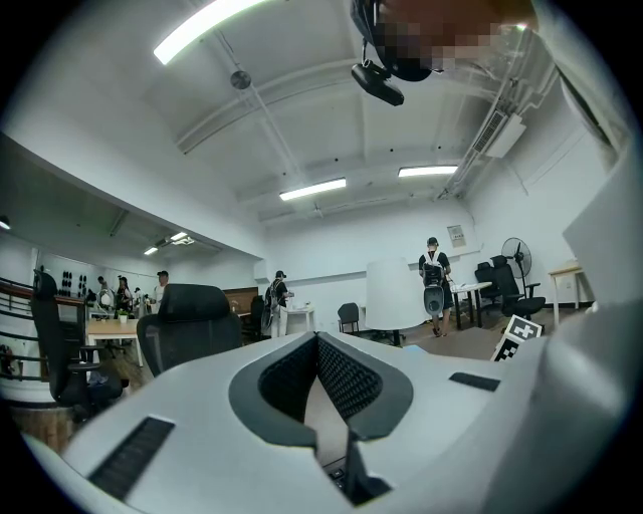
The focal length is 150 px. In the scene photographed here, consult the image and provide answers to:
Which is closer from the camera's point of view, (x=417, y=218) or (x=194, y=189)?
(x=194, y=189)

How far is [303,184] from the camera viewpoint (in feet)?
9.630

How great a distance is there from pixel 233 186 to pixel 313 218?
223.5cm

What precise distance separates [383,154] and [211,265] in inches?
236.87

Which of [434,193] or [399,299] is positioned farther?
[434,193]

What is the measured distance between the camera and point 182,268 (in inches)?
196.06

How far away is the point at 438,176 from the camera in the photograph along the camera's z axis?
9.517 ft

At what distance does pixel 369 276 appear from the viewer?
1.293ft

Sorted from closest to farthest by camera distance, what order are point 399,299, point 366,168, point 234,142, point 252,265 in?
point 399,299
point 234,142
point 366,168
point 252,265

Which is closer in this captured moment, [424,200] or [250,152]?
[250,152]

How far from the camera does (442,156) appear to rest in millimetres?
2333

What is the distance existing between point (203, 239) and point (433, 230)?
5286 mm

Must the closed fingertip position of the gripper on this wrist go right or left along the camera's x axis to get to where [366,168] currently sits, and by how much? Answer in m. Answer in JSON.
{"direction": "right", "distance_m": 0.876}

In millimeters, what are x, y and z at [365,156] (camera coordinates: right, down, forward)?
(857, -1943, 2523)

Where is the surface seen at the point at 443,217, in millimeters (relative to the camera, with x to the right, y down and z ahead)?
(3404, -1106, 3440)

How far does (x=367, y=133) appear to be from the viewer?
204.8cm

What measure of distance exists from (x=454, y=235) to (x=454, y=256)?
22.99 inches

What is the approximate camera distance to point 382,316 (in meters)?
0.336

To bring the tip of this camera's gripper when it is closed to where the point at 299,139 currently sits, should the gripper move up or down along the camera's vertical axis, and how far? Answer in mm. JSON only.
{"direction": "up", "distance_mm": 2073}

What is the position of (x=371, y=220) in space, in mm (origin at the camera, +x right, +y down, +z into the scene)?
(1356, -987, 3865)

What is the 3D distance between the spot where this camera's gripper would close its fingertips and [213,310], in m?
0.811

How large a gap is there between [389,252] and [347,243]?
1109mm

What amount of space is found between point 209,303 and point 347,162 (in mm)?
3167

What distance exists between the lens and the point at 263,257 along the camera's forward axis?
4.091m

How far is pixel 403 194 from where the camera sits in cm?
332.5

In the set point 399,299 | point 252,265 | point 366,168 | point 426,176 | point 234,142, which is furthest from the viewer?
point 252,265

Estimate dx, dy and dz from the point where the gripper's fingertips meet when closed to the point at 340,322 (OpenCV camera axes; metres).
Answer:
(0.467, 1.539, 3.363)
